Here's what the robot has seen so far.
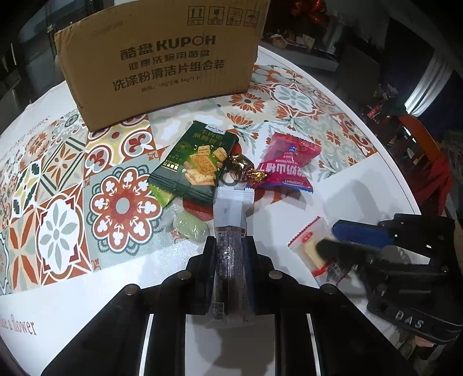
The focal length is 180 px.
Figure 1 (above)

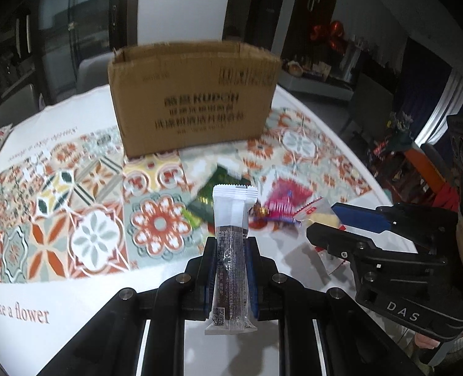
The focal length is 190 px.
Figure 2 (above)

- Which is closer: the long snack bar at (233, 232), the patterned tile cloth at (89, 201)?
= long snack bar
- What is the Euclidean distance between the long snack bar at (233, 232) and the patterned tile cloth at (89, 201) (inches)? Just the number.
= 8.7
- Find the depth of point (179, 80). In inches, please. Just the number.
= 7.7
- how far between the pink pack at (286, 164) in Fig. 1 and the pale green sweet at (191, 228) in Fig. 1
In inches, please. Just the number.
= 3.7
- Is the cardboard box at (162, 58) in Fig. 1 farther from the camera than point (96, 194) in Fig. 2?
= No
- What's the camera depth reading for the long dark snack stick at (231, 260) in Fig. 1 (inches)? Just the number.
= 4.4
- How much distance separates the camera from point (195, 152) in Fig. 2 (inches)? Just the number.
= 11.6
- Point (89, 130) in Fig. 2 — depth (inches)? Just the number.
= 12.1
